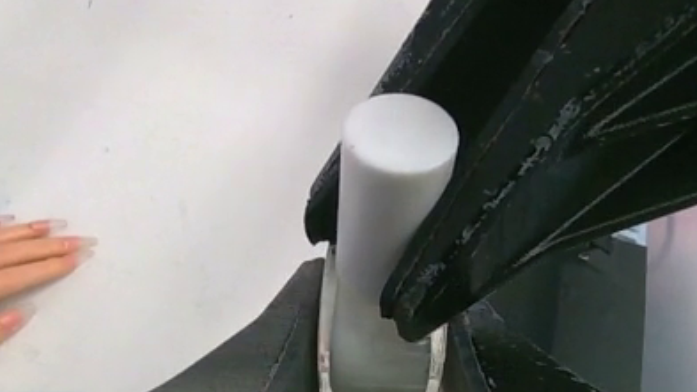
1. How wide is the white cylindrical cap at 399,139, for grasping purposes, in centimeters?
1.3 cm
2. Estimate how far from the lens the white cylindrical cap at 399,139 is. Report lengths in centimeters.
9.3 cm
